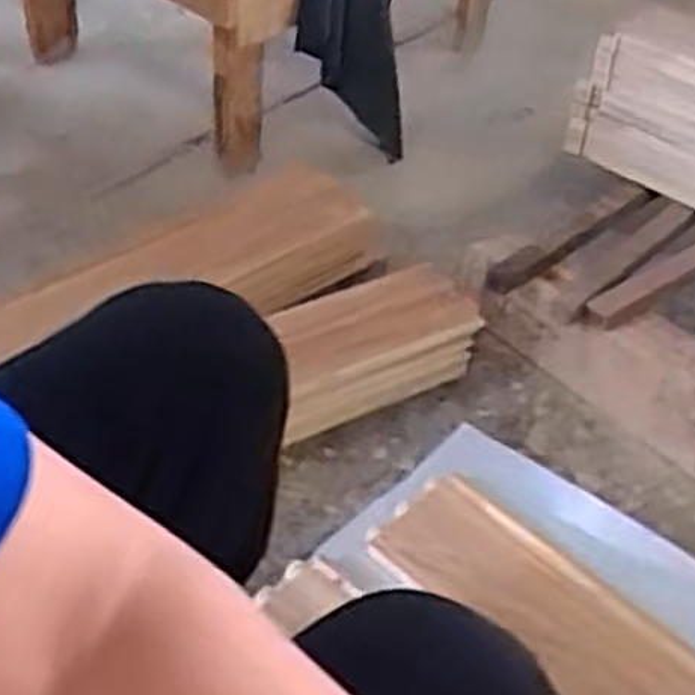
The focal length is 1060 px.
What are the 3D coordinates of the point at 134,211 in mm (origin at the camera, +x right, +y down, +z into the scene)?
(-264, -169, 1304)

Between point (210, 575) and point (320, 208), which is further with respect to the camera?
point (320, 208)

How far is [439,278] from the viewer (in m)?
1.068

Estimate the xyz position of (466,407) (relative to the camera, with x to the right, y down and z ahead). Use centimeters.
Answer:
(12.1, 6.1, 109.3)

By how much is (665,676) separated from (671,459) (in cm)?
23.6

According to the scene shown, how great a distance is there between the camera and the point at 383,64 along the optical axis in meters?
1.317

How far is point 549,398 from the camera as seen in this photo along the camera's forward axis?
108.7cm

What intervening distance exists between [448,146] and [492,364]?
0.490m

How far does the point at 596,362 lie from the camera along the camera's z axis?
107.3cm

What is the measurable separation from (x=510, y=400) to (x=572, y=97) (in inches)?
13.89

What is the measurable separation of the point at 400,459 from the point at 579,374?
206 millimetres

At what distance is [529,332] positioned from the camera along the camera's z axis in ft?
3.596

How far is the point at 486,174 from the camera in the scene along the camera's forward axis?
1.478 m

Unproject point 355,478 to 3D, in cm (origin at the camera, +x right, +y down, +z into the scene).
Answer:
(0.7, 12.4, 101.9)

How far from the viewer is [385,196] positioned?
1417 millimetres

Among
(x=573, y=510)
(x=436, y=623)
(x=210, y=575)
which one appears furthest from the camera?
(x=573, y=510)

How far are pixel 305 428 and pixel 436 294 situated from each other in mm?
187

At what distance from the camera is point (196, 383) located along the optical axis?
0.559 m

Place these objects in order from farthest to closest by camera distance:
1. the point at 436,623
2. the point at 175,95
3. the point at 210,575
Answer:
1. the point at 175,95
2. the point at 436,623
3. the point at 210,575

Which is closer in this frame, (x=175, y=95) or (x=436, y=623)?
(x=436, y=623)

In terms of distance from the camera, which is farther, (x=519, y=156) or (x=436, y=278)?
(x=519, y=156)

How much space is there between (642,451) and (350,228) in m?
0.392

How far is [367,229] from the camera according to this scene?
1.181 metres
